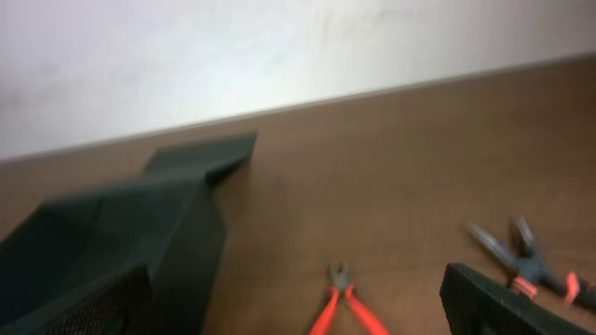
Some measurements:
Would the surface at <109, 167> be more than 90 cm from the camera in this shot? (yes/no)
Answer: no
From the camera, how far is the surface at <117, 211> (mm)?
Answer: about 347 mm
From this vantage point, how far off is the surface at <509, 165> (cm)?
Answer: about 35.2 cm
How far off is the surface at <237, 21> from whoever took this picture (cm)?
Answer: about 53.9 cm
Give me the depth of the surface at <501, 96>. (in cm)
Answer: about 48.6 cm
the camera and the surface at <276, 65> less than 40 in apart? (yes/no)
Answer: yes
